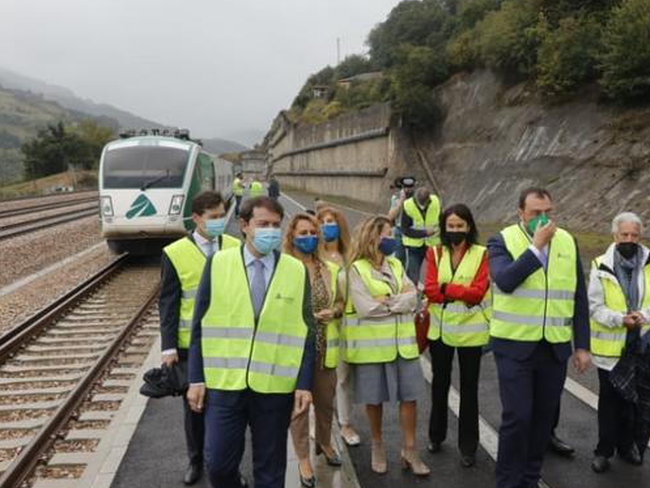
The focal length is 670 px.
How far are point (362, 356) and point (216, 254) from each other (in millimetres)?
1654

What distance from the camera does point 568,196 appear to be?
73.5 feet

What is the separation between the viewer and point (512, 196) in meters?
25.3

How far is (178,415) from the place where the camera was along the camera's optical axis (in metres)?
6.82

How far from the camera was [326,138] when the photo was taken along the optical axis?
53974 mm

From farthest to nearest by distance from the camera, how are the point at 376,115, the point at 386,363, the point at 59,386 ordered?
1. the point at 376,115
2. the point at 59,386
3. the point at 386,363

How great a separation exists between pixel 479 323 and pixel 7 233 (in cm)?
2261

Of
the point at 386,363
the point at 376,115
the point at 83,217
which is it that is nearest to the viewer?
the point at 386,363

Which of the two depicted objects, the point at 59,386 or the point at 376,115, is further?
the point at 376,115

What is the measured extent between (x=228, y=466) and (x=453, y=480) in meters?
1.87

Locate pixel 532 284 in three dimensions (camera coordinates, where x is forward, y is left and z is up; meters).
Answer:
(4.42, -1.42, -0.27)

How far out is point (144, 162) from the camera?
52.7 feet

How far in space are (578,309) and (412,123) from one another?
33316 millimetres

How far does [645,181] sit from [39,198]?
42215 mm

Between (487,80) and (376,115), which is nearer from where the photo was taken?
(487,80)

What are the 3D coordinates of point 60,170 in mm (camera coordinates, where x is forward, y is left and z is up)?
(79684, 28562, 8202)

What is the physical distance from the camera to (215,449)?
4140 millimetres

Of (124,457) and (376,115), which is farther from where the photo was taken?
(376,115)

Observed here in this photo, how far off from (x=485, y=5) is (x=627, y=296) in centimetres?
4101

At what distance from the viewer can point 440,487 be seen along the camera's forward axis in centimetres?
505

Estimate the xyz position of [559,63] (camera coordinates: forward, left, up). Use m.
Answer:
(25.08, -9.16, 7.04)

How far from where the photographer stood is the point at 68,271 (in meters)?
16.7

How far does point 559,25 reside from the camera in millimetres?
26855
